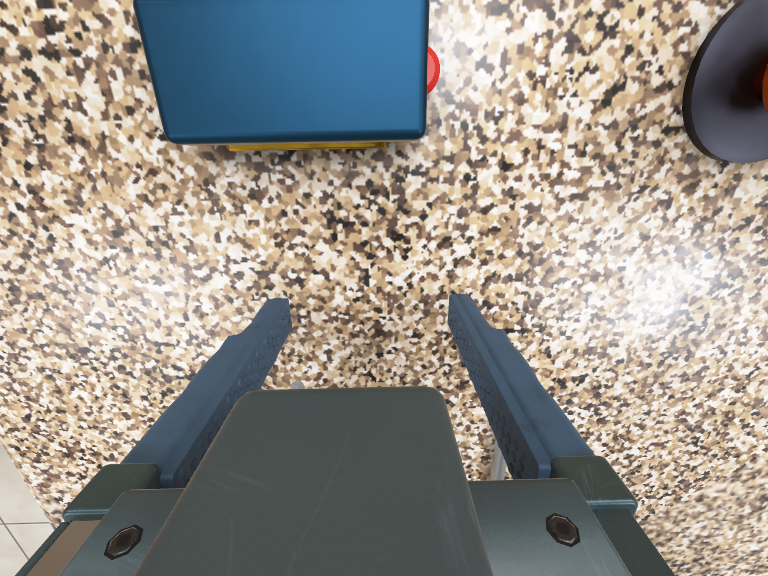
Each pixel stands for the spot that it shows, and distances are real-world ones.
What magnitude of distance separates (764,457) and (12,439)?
65.9cm

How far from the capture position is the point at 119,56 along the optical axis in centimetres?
17.6

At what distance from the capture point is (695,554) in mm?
346

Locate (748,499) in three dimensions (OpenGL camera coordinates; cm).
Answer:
(35.3, -20.5, -31.5)

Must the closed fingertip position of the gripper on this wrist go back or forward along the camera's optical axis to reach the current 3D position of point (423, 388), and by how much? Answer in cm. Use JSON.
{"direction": "back", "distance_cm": 11.9}

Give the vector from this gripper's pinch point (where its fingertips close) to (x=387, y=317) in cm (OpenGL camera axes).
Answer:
(1.0, -1.0, -6.8)

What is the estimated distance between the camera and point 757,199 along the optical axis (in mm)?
209

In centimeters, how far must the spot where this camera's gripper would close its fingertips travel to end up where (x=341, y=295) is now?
6.6

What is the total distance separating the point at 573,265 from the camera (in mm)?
224

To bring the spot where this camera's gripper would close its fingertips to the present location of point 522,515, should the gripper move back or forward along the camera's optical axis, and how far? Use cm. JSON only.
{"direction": "back", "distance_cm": 11.6}

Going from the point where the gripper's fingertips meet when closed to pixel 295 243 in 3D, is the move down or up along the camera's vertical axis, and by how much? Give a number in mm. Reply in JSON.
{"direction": "up", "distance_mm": 41}

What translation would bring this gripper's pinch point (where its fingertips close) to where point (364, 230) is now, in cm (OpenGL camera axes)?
(-0.5, 4.9, -4.5)

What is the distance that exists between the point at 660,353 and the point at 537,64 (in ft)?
0.749

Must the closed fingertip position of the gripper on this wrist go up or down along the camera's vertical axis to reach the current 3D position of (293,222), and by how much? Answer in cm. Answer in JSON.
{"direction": "up", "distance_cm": 5.4}

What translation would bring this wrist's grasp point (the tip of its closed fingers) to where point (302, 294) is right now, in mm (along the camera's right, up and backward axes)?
(-50, 7, -61)

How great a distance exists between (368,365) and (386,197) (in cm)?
12.7

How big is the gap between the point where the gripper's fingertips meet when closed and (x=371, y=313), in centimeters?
6.7

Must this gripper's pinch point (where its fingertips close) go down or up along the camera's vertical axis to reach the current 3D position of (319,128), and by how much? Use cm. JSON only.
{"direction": "up", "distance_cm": 8.9}

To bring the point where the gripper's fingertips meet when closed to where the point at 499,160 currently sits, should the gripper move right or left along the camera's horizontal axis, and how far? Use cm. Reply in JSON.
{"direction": "right", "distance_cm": 7.8}

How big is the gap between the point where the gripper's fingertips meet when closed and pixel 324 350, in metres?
0.094
